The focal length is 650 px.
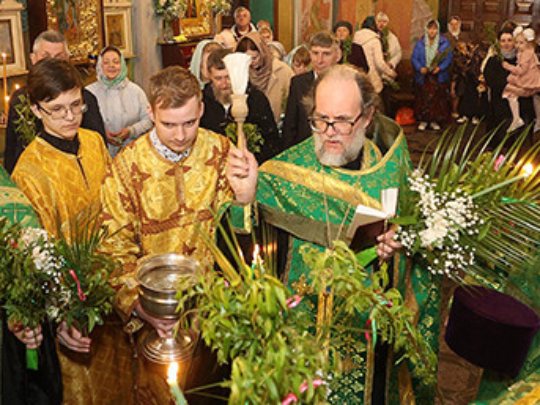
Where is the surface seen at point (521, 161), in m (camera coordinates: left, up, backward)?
(-1.03, 0.17, -2.67)

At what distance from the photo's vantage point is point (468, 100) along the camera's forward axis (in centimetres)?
1365

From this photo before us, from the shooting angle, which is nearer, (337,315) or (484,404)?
(484,404)

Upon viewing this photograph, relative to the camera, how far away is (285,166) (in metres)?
3.38

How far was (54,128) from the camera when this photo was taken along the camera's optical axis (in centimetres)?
366

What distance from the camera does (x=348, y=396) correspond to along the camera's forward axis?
300 cm

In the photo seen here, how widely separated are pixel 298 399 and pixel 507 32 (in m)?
12.5

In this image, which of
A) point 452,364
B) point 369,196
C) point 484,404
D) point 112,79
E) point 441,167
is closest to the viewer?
point 484,404

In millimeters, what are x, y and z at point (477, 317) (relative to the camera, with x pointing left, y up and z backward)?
(-785, -435, -2466)

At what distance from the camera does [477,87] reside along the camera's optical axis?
13376 millimetres

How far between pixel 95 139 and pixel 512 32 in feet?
34.7

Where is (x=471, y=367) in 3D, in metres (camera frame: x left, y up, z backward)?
(-1.51, -1.24, -4.91)

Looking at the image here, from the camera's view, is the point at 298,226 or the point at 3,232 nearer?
the point at 3,232

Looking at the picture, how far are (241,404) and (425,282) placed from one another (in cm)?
199

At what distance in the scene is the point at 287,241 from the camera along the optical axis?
3390 mm

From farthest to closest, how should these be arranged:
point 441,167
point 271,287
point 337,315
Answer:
point 441,167, point 337,315, point 271,287

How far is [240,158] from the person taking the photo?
2.90m

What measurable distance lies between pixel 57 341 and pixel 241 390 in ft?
7.58

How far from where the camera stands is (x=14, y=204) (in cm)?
307

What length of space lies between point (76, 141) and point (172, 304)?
167 cm

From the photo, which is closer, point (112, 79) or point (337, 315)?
point (337, 315)

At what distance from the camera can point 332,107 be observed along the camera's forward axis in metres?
3.07

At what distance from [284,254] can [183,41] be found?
884cm
